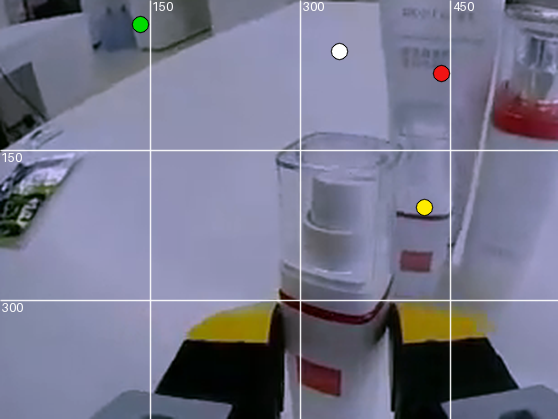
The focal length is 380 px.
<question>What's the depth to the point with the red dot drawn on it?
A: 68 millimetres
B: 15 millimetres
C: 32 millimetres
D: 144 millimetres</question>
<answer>D</answer>
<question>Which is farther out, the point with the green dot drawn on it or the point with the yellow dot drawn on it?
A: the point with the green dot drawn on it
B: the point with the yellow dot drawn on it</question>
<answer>A</answer>
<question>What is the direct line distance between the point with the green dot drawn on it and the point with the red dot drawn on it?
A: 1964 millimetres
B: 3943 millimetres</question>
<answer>B</answer>
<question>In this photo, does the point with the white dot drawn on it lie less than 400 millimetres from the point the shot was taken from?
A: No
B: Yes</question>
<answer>A</answer>
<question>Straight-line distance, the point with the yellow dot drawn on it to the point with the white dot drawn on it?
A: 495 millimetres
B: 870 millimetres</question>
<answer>A</answer>
